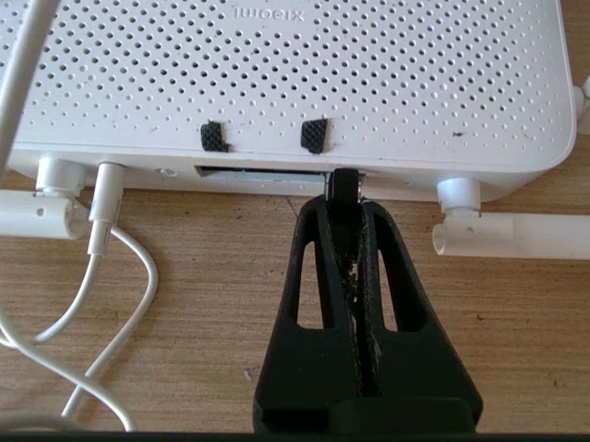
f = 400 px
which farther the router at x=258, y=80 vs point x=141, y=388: Point x=141, y=388
